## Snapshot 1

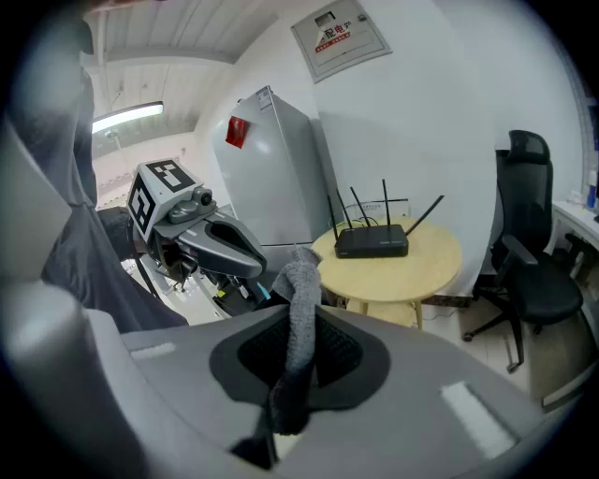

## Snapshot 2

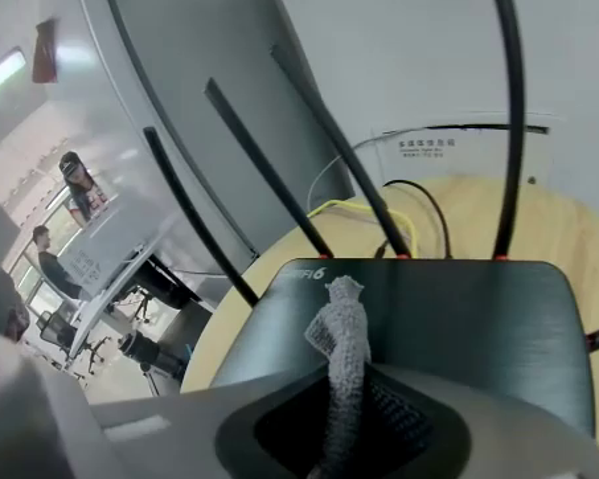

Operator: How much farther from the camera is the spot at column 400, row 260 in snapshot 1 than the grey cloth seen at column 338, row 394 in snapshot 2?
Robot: 30.8 centimetres.
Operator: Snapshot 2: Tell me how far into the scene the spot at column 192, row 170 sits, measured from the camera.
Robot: Approximately 32.8 centimetres.
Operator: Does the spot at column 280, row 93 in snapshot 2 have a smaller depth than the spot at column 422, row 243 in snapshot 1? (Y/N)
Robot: N.
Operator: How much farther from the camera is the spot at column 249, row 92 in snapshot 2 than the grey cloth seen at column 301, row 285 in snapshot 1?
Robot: 30.9 centimetres.
